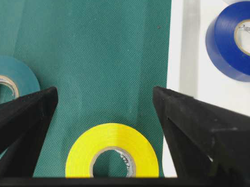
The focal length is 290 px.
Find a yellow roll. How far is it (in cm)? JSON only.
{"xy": [112, 136], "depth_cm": 23.1}
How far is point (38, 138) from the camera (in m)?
0.13
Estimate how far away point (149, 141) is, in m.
0.25
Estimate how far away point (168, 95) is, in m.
0.13
